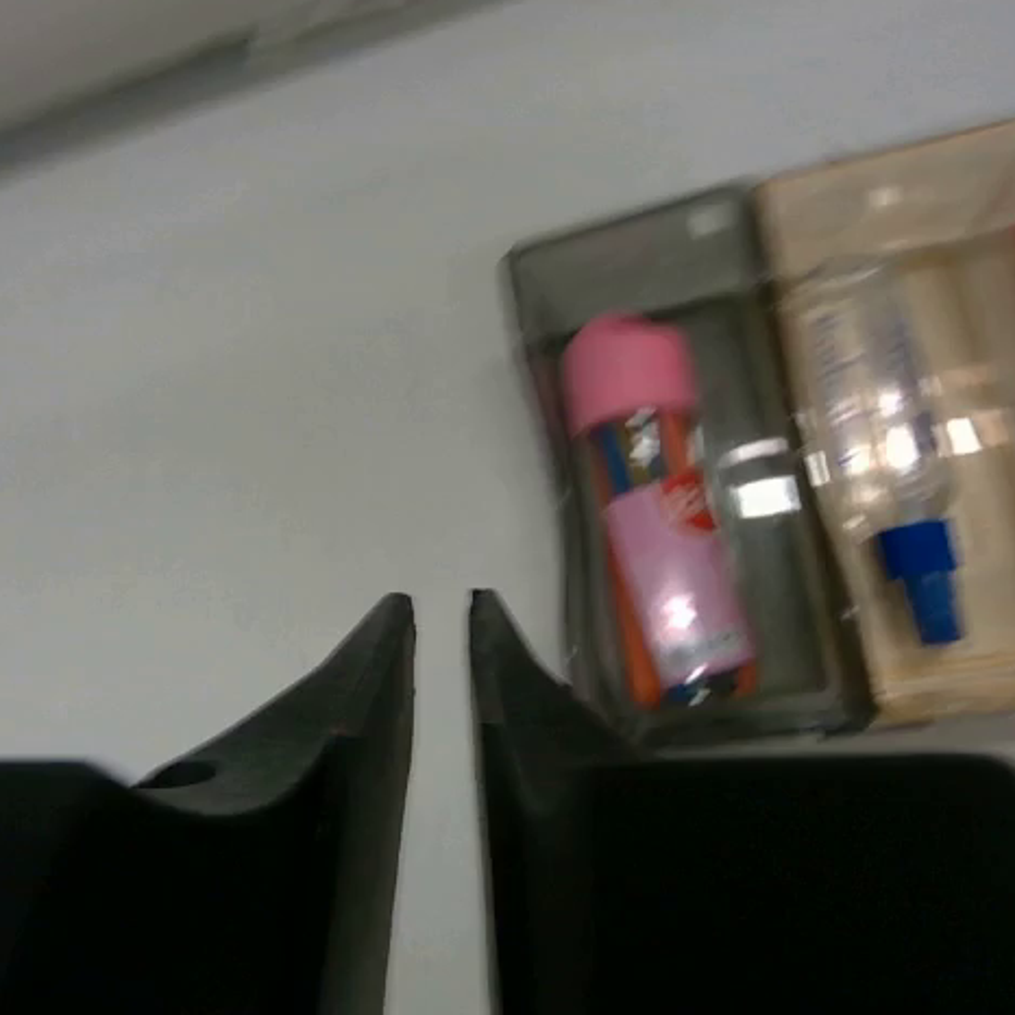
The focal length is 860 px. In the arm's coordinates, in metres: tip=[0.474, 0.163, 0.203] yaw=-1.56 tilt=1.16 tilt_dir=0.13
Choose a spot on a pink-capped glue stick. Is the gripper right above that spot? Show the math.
Pink-capped glue stick: pixel (641, 517)
Spot straight below the gripper: (582, 674)
Error right in the picture: about 0.026 m
Error up in the picture: about 0.044 m
Picture right, in the arm's axes = (cos(yaw), sin(yaw)) = (cos(-1.56), sin(-1.56)) = (0.011, -1.000)
Picture up, in the arm's axes = (-sin(yaw), cos(yaw)) = (1.000, 0.011)
Move = error right * picture right + error up * picture up = 0.026 * (0.011, -1.000) + 0.044 * (1.000, 0.011) = (0.044, -0.026) m
Goal = tip + move = (0.474, 0.163) + (0.044, -0.026) = (0.518, 0.137) m
Distance to move = sqrt(0.044^2 + (-0.026)^2) = 0.051 m
Lined up (within 0.02 m)? 0.051 >= 0.02, so no
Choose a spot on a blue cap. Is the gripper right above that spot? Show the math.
Blue cap: pixel (915, 552)
Spot straight below the gripper: (582, 674)
Error right in the picture: about 0.107 m
Error up in the picture: about 0.031 m
Picture right, in the arm's axes = (cos(yaw), sin(yaw)) = (cos(-1.56), sin(-1.56)) = (0.011, -1.000)
Picture up, in the arm's axes = (-sin(yaw), cos(yaw)) = (1.000, 0.011)
Move = error right * picture right + error up * picture up = 0.107 * (0.011, -1.000) + 0.031 * (1.000, 0.011) = (0.032, -0.107) m
Goal = tip + move = (0.474, 0.163) + (0.032, -0.107) = (0.506, 0.056) m
Distance to move = sqrt(0.032^2 + (-0.107)^2) = 0.112 m
Lined up (within 0.02 m)? 0.112 >= 0.02, so no
